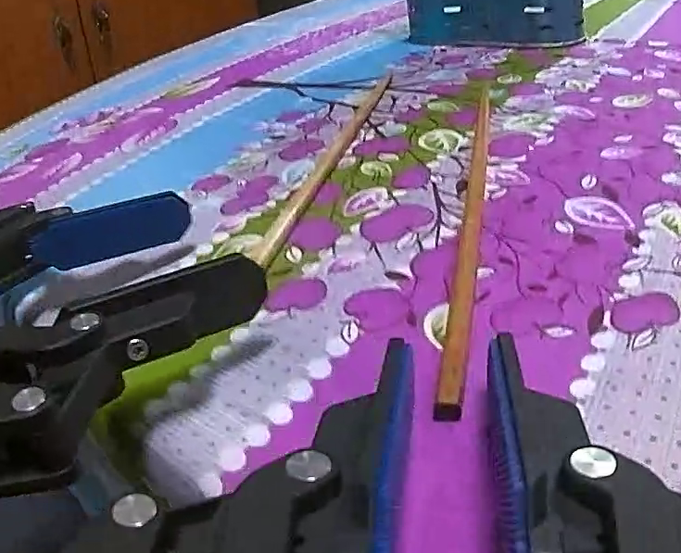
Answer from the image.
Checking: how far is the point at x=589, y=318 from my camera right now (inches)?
5.6
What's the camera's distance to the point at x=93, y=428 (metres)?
0.146
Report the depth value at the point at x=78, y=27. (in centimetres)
88.8
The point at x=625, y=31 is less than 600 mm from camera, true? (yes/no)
yes
